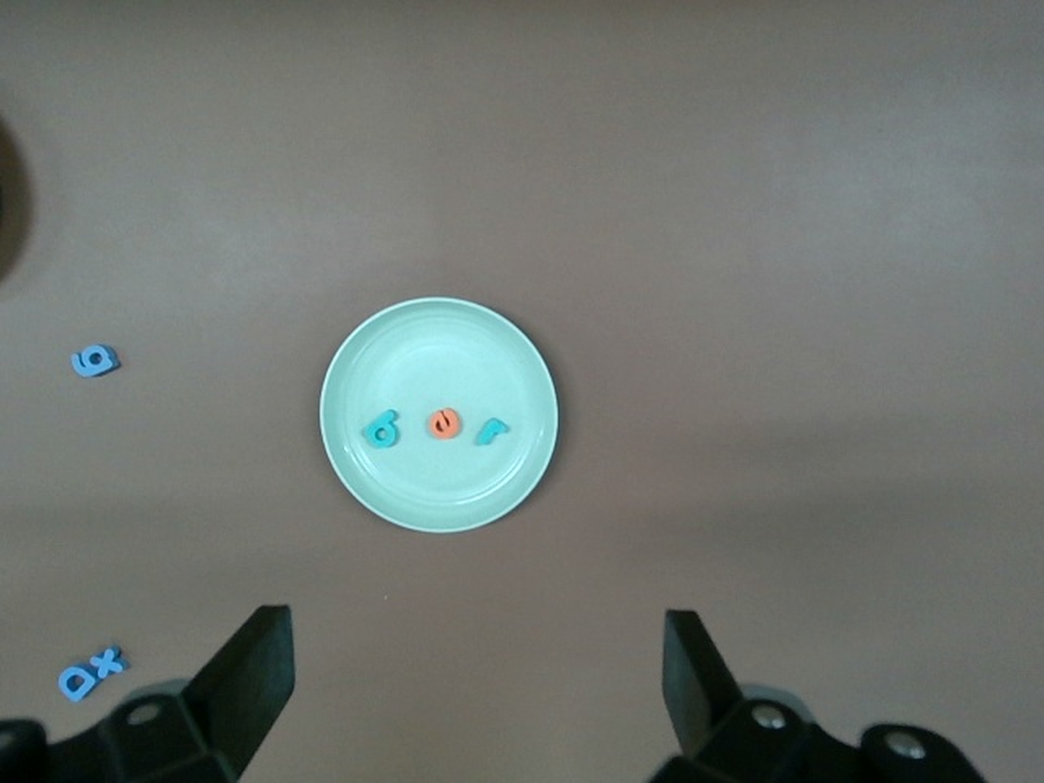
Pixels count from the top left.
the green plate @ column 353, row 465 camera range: 545 millimeters
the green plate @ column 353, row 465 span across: 200 millimeters
